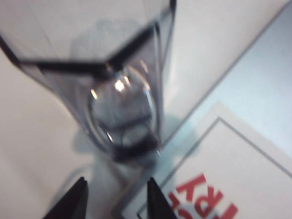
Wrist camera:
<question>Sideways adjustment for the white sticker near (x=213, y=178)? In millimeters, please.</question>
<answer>51 to the right</answer>
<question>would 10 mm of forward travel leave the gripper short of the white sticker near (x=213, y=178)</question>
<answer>yes</answer>
